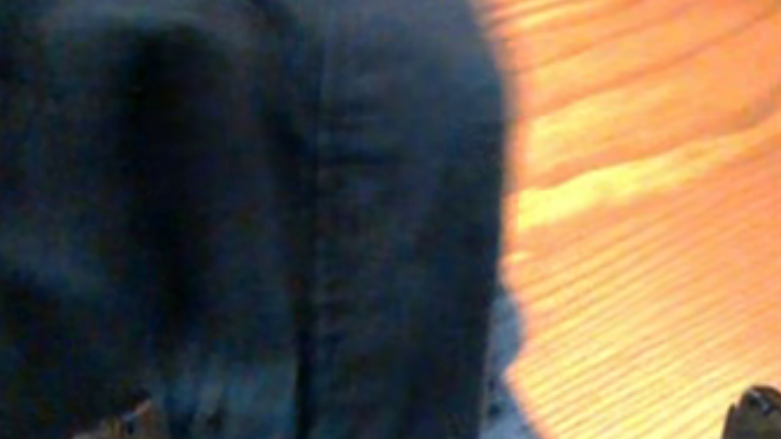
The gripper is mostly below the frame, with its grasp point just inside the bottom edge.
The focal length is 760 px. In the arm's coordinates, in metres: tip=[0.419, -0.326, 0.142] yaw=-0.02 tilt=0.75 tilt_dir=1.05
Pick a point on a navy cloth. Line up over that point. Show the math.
Navy cloth: at (105, 114)
Going straight down, the gripper lands at: (251, 358)
Offset right in the image ≈ -0.044 m
Offset up in the image ≈ 0.068 m
Image right, in the arm's axes = (cos(yaw), sin(yaw)) = (cos(-0.02), sin(-0.02)) = (1.000, -0.020)
Image up, in the arm's axes = (-sin(yaw), cos(yaw)) = (0.020, 1.000)
Move = offset right × image right + offset up × image up = -0.044 × (1.000, -0.020) + 0.068 × (0.020, 1.000) = (-0.043, 0.069) m
New position = tip + move = (0.419, -0.326) + (-0.043, 0.069) = (0.376, -0.257) m
Distance to move = √((-0.043)² + 0.069²) = 0.081 m
Lined up already (within 0.02 m)? 0.081 ≥ 0.02, so no
